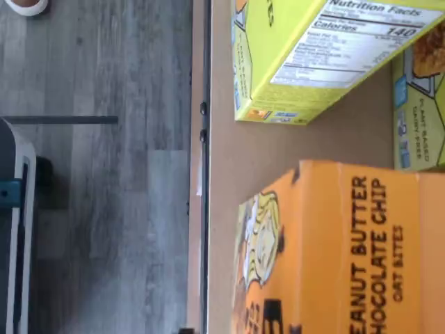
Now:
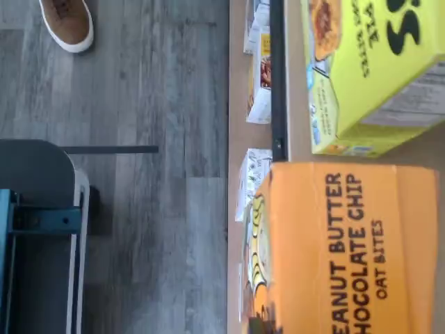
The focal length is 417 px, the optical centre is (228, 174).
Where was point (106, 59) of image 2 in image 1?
[62, 23]
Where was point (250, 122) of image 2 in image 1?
hidden
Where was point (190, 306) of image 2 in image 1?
[150, 281]
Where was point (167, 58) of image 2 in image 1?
[128, 23]
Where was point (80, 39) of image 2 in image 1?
[33, 1]
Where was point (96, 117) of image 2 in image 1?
[52, 85]
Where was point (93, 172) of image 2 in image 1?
[48, 143]
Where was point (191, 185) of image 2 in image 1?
[153, 158]
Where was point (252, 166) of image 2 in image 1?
hidden
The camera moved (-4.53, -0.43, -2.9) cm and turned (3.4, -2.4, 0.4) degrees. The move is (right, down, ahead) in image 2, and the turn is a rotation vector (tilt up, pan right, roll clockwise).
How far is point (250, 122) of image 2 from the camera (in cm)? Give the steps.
Same point in image 1: hidden, so can't triangulate
Depth ~ 98.7 cm
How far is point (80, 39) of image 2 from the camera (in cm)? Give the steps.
Same point in image 1: (33, 1)
Lens distortion: small
Corrected for the turn = (33, 1) rotated by (-3.4, 2.4, -0.4) degrees = (57, 33)
Disparity in x = 57 - 80 = -23 px
Pixels from centre = 57 - 228 = -171 px
Depth = (focal length * move right - pixels from centre * move ahead) / disparity = (417 * (-4.53) - (-171) * (-2.9)) / (-23) = (-1889.01 - 495.9) / (-23) = -2384.91 / (-23) = 103.7 cm
